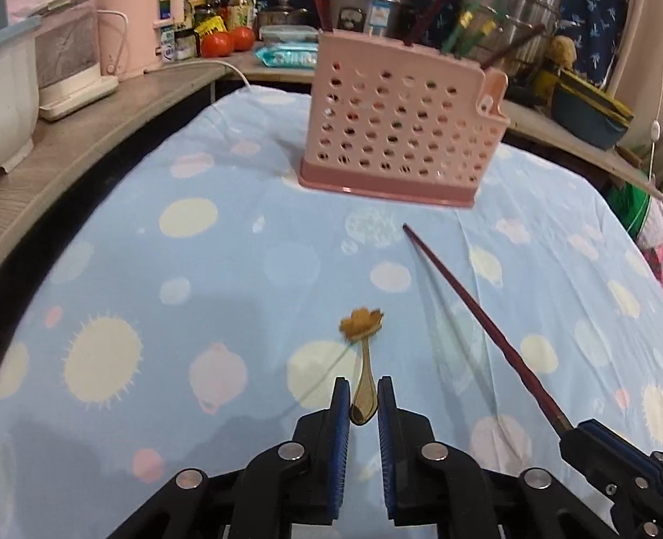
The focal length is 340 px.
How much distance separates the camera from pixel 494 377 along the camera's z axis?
194mm

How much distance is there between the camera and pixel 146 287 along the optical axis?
21.6 centimetres

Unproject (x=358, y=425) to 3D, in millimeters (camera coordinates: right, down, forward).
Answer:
(14, 84, 168)

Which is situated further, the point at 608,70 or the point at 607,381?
the point at 608,70

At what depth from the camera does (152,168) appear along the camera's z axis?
319mm

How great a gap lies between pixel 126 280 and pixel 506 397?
280 millimetres

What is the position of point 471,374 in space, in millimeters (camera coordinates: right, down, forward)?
(90, 67, 195)

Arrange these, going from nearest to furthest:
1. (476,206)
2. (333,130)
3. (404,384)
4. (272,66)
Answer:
(404,384)
(333,130)
(476,206)
(272,66)

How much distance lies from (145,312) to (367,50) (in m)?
0.25

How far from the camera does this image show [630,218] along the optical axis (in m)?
0.68

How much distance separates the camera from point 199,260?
0.24 m

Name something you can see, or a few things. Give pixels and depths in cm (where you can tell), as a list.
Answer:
- basket (394, 125): 27.1 cm
- wooden counter (24, 174)
- pink kettle (143, 16)
- gold spoon (362, 352): 20.1 cm

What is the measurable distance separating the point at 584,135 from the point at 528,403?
0.79 metres

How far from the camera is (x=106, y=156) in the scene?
1.025 feet

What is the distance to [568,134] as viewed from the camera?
0.63 m

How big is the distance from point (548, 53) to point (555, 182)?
25.22 inches

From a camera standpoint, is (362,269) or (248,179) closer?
(362,269)

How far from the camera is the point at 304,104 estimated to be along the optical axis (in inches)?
18.92
